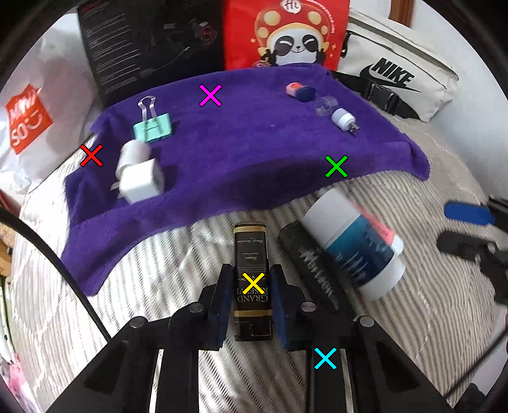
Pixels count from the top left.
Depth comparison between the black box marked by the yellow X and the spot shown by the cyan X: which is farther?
The black box marked by the yellow X.
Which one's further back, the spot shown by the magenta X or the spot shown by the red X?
The spot shown by the magenta X.
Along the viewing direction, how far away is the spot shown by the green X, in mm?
141 mm.
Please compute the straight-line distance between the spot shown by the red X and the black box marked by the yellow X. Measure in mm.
187 mm.
